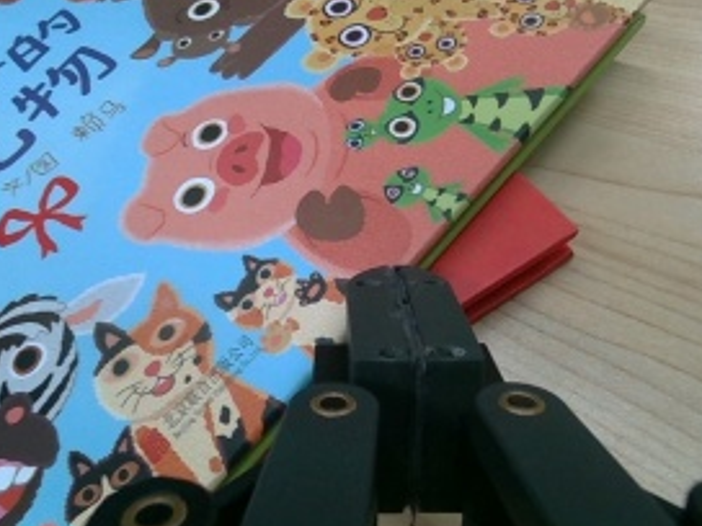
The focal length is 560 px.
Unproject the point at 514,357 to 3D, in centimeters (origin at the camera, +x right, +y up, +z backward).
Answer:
(3.2, -1.9, -11.0)

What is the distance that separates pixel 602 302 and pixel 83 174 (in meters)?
0.12

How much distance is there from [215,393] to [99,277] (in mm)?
35

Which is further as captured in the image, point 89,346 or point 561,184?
point 561,184

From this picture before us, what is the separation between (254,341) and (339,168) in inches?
1.50

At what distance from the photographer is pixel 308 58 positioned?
134mm

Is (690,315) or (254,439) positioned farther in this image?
(690,315)

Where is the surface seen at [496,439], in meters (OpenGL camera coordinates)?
(0.016, -0.019, -0.061)

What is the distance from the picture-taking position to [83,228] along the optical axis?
0.12m

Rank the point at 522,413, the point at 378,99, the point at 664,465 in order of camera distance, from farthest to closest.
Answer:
1. the point at 378,99
2. the point at 664,465
3. the point at 522,413

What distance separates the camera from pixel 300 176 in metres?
0.11

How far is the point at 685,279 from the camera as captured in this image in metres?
0.11

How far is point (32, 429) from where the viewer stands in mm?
91

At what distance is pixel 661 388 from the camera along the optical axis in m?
0.10

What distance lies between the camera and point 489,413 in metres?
0.07

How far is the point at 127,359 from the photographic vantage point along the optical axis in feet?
0.31

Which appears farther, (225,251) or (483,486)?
(225,251)

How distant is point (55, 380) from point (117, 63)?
100mm

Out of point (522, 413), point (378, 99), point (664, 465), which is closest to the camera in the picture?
point (522, 413)

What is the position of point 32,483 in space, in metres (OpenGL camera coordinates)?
(-0.050, -0.035, -0.086)

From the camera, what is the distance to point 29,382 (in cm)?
9.6

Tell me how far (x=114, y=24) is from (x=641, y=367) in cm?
17.2

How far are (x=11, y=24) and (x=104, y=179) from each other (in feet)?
0.33
